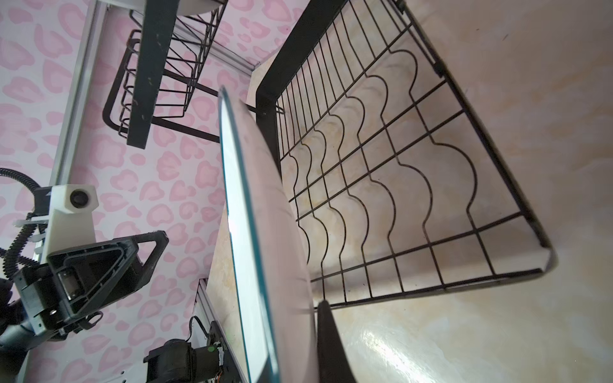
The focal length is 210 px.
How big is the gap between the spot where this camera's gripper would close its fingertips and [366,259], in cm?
18.3

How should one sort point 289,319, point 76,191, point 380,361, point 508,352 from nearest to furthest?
point 289,319, point 508,352, point 380,361, point 76,191

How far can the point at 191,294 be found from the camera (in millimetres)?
776

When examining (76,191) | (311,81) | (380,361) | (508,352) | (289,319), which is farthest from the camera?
(311,81)

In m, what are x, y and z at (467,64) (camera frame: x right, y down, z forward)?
(0.159, -0.116, 0.208)

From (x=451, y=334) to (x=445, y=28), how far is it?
285 millimetres

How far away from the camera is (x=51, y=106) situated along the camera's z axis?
1.724ft

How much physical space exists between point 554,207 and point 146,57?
12.72 inches

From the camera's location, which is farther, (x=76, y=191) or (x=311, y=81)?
(x=311, y=81)

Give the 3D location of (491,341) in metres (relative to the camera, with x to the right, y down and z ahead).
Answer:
(0.146, 0.108, 0.166)

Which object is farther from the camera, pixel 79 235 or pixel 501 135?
pixel 79 235

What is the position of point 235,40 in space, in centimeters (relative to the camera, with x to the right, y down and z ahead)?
(-20.7, -43.2, 64.9)

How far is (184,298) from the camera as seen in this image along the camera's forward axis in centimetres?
76.5

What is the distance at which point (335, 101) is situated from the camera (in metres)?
0.330

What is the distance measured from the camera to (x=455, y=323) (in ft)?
0.608

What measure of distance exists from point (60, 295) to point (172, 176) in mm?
546

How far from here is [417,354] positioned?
204 mm

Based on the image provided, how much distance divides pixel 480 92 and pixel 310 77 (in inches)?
10.88

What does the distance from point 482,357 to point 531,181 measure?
13.3cm

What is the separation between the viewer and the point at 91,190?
26.8 cm

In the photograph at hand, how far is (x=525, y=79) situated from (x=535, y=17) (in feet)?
0.164

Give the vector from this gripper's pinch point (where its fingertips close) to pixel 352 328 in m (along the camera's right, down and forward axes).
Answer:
(0.059, 0.105, 0.167)

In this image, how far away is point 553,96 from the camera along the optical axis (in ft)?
0.523

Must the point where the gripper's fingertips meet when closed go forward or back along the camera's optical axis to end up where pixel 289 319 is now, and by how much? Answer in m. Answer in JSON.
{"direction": "back", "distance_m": 0.032}

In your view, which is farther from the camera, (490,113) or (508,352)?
(490,113)

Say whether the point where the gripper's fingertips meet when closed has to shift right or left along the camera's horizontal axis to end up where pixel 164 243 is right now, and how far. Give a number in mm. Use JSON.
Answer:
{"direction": "left", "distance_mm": 173}

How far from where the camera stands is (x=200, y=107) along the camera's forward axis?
71.7 cm
